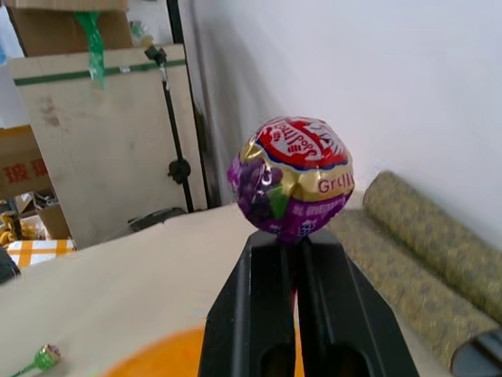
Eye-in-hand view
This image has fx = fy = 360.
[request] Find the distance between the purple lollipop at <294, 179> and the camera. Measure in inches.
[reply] 2.8
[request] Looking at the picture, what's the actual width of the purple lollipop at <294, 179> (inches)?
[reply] 1.0
